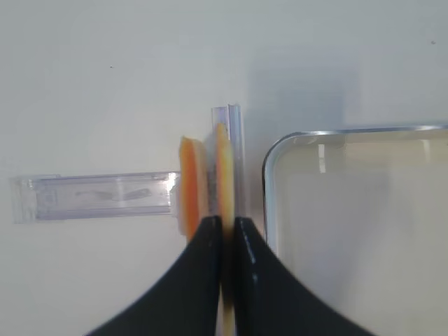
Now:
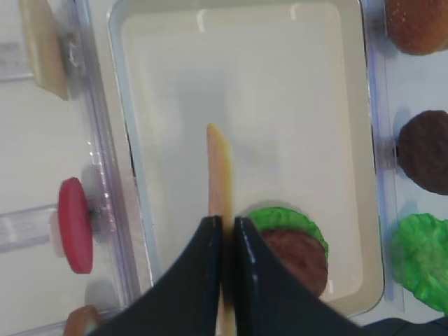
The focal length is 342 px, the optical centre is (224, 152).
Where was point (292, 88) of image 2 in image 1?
out of view
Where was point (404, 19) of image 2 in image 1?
out of view
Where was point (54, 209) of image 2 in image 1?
out of view
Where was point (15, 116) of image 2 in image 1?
[154, 250]
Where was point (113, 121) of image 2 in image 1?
hidden
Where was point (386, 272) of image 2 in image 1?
out of view
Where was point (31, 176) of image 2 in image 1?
hidden
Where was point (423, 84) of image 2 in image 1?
out of view
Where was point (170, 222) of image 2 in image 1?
out of view
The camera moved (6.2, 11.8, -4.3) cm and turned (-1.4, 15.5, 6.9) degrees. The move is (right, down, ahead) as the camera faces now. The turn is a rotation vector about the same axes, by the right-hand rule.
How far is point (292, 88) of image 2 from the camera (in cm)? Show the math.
In image 1: out of view, so can't triangulate
Depth by eye ~ 36.6 cm
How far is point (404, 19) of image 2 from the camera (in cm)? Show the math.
In image 1: out of view, so can't triangulate
Depth by eye ~ 33.7 cm
